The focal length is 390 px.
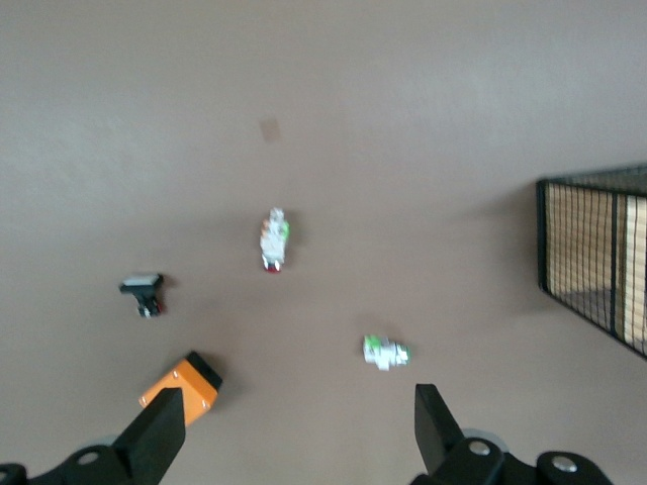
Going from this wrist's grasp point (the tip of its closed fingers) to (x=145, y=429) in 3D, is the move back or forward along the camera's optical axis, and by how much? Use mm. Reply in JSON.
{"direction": "back", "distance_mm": 46}

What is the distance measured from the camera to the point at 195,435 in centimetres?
62.9

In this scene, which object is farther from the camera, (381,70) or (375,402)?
(375,402)

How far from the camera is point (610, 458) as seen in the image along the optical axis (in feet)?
2.001

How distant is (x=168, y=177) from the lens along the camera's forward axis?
53.1 cm

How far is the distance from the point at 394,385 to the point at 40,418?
57.4 centimetres

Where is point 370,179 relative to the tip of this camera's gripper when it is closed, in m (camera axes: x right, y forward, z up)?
(0.069, 0.357, 0.152)

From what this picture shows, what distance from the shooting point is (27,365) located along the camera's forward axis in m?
0.610

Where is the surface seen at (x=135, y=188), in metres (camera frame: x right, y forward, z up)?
(-0.262, 0.536, 0.080)

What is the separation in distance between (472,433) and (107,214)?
2.059 feet

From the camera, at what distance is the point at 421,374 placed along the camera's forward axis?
1.927 ft

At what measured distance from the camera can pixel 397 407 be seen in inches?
23.72

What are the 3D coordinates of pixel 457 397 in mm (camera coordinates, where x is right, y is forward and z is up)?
(200, 595, -230)

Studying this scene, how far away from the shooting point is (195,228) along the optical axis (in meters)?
0.547

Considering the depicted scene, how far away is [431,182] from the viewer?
1.703 ft

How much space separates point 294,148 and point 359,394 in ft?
1.240

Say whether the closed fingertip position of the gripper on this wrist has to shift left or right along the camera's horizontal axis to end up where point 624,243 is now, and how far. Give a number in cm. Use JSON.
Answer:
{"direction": "right", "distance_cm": 30.1}

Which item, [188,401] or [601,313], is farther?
[188,401]

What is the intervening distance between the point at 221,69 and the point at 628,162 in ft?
1.761

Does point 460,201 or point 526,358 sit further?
point 526,358

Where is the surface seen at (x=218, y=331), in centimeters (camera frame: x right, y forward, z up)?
(-16.1, 58.4, -12.7)

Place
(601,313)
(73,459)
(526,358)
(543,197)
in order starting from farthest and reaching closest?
1. (526,358)
2. (543,197)
3. (601,313)
4. (73,459)

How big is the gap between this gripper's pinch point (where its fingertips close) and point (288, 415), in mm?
495

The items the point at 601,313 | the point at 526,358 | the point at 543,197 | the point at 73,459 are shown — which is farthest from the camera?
the point at 526,358

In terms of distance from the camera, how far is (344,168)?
0.519 m

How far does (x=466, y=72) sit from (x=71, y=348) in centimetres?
69.0

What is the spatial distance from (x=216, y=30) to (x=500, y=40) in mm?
350
